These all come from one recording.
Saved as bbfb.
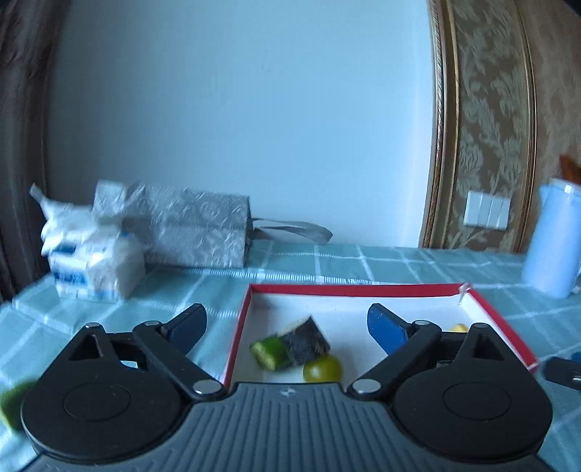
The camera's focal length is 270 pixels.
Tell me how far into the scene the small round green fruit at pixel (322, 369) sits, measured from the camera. 0.206 m or so.
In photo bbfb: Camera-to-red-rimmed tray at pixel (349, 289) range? Estimated at 0.346 m.
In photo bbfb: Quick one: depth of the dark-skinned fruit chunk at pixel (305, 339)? 0.210 m.
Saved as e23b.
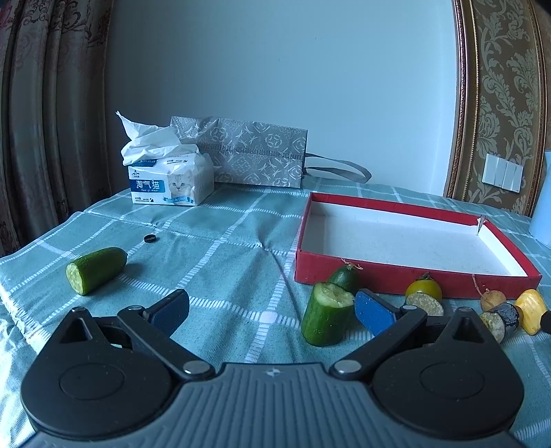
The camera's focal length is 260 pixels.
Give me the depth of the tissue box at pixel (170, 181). That's 0.385 m.
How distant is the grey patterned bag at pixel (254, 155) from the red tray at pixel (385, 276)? roughly 0.367 m
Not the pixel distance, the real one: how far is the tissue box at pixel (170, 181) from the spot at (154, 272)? Approximately 0.192 m.
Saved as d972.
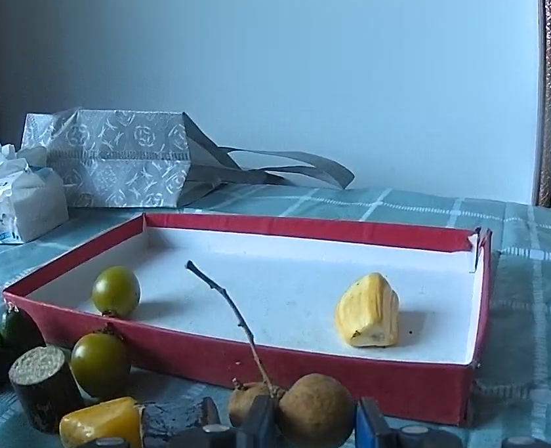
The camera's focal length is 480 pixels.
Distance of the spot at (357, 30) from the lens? The camera is 0.733 m from the spot at (357, 30).
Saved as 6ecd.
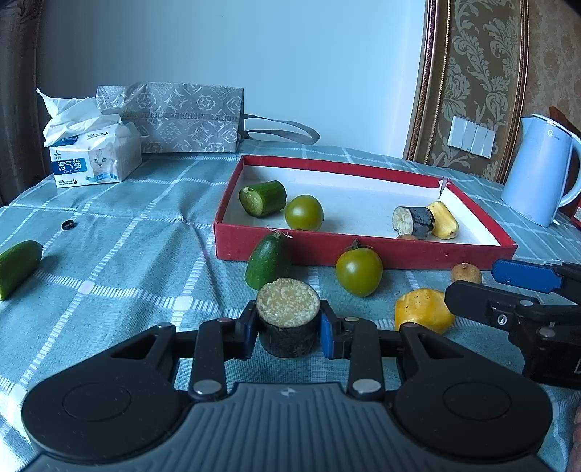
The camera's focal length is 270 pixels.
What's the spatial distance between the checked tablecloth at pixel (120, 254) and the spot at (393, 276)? That's roughly 0.240 m.
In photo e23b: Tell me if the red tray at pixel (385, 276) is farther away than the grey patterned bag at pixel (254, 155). no
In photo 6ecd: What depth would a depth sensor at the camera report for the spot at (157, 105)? 0.394 m or so.
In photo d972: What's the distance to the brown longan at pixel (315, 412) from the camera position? Its depth is about 0.122 m.
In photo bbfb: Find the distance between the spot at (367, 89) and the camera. The spot at (367, 89) sits about 0.606 m away.
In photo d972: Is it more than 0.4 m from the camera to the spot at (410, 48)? yes
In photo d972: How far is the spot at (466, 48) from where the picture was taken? I'd estimate 0.666 m.
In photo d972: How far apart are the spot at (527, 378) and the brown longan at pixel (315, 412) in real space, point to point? That's roughly 0.174 m.
